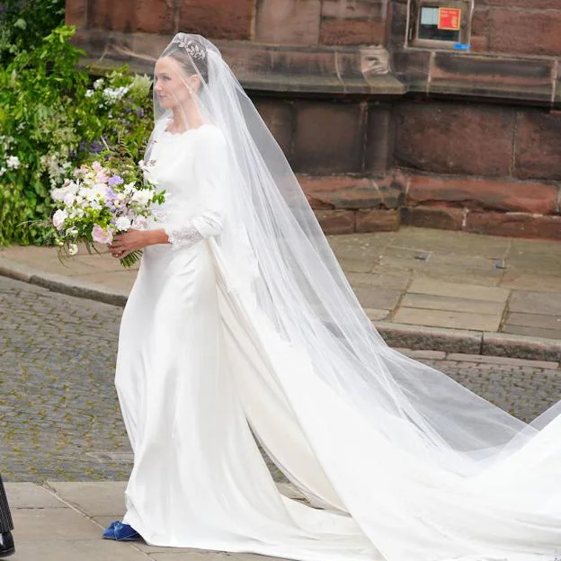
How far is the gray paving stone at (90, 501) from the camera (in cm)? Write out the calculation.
Edges: (46, 485), (125, 486)
Physical size ≈ 34.6 cm
Size in pixels = sqrt((125 - 46)^2 + (486 - 485)^2) = 79 px
Focal length ≈ 2750 px
Distance = focal length * physical size / size in pixels = 2750 * 34.6 / 79 = 1204.4 cm
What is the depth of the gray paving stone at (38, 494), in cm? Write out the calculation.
Edges: (9, 505), (63, 502)
Physical size ≈ 22.9 cm
Size in pixels = sqrt((63 - 9)^2 + (505 - 502)^2) = 54 px
Distance = focal length * physical size / size in pixels = 2750 * 22.9 / 54 = 1166.2 cm
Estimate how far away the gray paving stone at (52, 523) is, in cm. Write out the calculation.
Edges: (13, 530), (99, 527)
Physical size ≈ 34.6 cm
Size in pixels = sqrt((99 - 13)^2 + (530 - 527)^2) = 86 px
Distance = focal length * physical size / size in pixels = 2750 * 34.6 / 86 = 1106.4 cm
